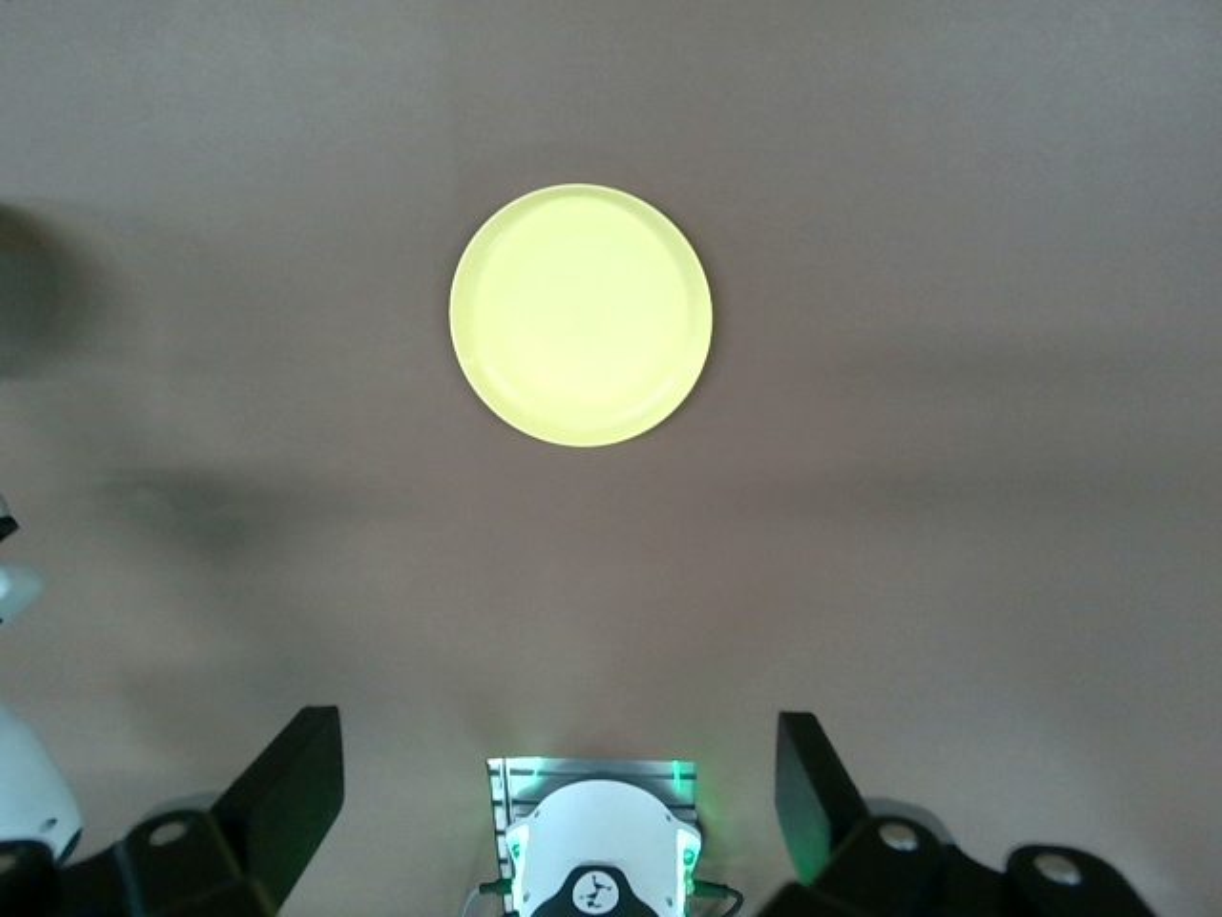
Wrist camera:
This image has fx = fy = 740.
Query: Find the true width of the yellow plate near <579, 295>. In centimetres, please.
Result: 18.5 centimetres
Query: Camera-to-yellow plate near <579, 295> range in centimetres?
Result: 52.9 centimetres
